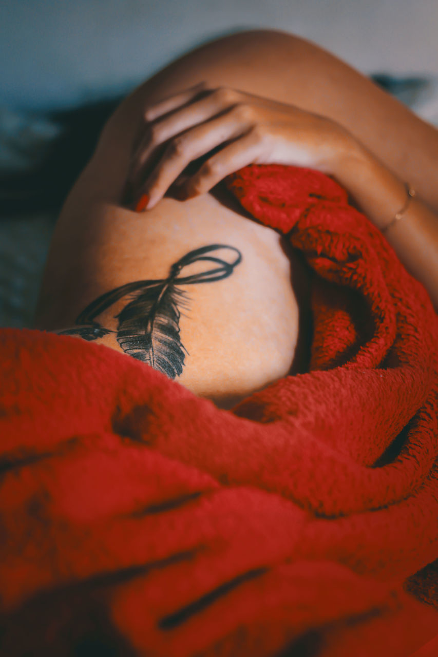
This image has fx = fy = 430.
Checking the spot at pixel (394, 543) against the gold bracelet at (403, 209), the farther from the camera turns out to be the gold bracelet at (403, 209).
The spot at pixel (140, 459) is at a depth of one hundred ninety-two millimetres.
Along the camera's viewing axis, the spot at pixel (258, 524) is one hundred eighty-seven millimetres out.
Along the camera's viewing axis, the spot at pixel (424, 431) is two hundred sixty-five millimetres out.
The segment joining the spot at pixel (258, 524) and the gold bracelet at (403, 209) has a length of three hundred nine millimetres.
